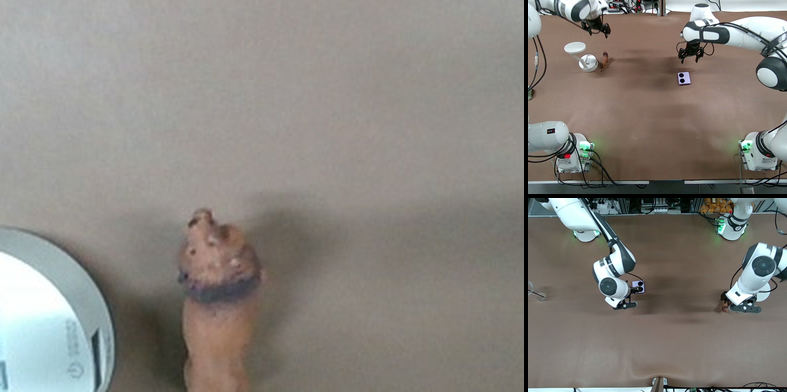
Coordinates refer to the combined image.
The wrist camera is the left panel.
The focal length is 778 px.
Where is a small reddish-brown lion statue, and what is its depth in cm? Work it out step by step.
Position in the image: (216, 323)
Edges: (183, 326), (255, 326)
Size in the image = 255 - 183 = 72 px
Actual size ≈ 3.1 cm
Depth = focal length × actual size / size in the image = 778 × 3.1 / 72 = 33.5 cm
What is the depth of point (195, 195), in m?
0.370
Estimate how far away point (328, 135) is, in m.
0.358
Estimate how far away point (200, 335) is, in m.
0.319
